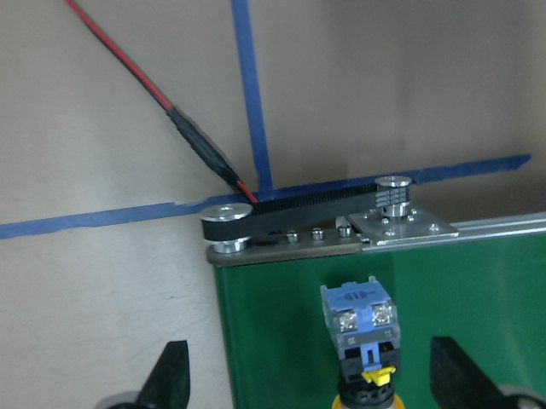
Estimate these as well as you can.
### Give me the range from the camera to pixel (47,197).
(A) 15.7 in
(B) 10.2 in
(B) 10.2 in

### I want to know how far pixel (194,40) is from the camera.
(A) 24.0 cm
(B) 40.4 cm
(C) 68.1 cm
(A) 24.0 cm

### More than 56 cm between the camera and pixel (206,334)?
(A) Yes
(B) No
(B) No

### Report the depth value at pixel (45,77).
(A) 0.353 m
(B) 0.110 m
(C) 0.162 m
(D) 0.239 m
(D) 0.239 m

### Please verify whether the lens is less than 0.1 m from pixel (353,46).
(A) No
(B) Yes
(A) No

